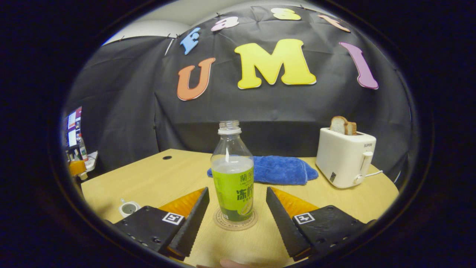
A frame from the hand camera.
**Question:** If the white toaster at [336, 159] and the bottle at [232, 157] got mixed up and traded places, where would the bottle at [232, 157] sit relative to the white toaster at [336, 159] afterward, right or left?
**Answer:** right

**Question:** Would a left-to-right scan of this photo reach the bottle at [232, 157] before the white toaster at [336, 159]?
**Answer:** yes

**Question:** If the white toaster at [336, 159] gets picked up only if it is not farther from the camera than the bottle at [232, 157], does the white toaster at [336, 159] get picked up?
**Answer:** no

